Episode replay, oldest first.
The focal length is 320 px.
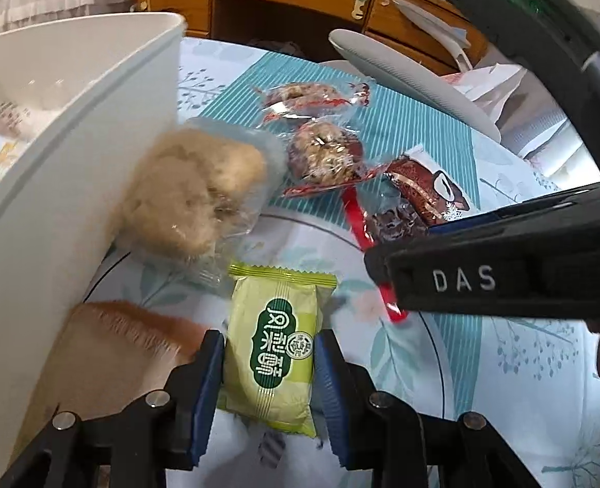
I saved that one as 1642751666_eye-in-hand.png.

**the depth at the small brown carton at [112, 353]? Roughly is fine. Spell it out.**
one hundred eleven millimetres

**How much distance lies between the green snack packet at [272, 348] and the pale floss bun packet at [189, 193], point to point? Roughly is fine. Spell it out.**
seventy-nine millimetres

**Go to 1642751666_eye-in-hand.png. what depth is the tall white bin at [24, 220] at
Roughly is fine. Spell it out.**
seventy-three millimetres

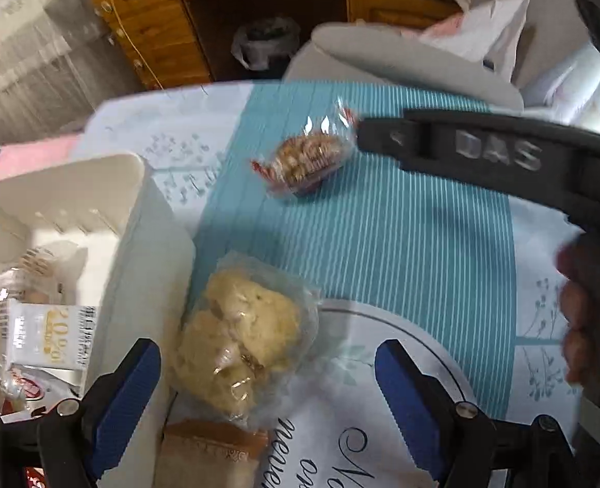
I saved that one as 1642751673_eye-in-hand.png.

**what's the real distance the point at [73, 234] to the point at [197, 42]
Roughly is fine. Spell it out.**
nine hundred fifty-three millimetres

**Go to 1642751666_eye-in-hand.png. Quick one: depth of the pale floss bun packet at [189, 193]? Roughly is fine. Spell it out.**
one hundred forty millimetres

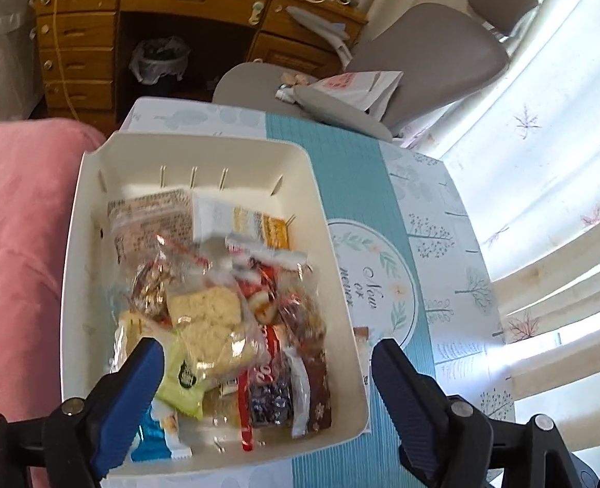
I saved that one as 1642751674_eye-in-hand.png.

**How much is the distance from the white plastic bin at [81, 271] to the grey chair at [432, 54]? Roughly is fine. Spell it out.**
eight hundred sixty-seven millimetres

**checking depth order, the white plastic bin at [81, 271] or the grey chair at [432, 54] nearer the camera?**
the white plastic bin

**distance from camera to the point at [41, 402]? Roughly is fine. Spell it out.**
two hundred ninety-three millimetres

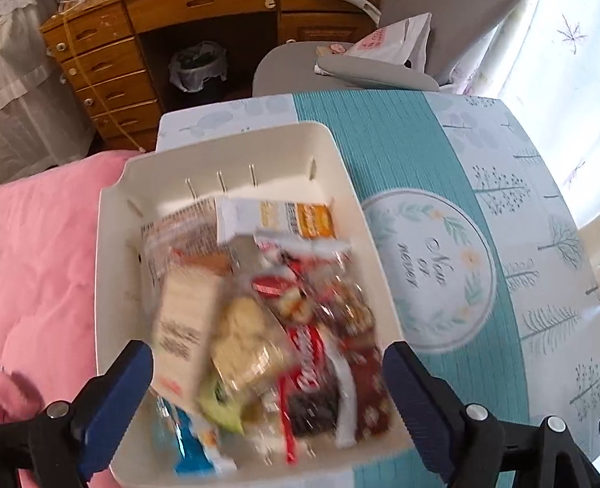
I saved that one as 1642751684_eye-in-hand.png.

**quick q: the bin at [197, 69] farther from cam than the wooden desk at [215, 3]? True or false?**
true

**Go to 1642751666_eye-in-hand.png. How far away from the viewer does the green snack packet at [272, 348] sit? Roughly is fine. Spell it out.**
one hundred twenty-one millimetres

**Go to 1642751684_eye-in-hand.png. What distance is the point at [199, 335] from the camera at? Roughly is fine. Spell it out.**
two hundred forty-two millimetres

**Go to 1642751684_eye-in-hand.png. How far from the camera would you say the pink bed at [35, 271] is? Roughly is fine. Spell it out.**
four hundred fifty-eight millimetres

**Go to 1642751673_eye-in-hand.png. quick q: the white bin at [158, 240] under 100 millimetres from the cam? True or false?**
false

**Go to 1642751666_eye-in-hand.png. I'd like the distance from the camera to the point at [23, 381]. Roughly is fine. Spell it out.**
eighty-three millimetres

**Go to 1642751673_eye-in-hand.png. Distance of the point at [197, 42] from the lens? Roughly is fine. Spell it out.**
eight hundred eighty-five millimetres

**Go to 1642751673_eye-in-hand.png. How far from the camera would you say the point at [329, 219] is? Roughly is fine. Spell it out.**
two hundred sixteen millimetres

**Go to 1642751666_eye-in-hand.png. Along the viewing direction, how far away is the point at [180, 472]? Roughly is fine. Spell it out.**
one hundred two millimetres

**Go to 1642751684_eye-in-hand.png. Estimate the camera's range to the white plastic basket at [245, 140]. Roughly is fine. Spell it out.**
three hundred twenty-two millimetres

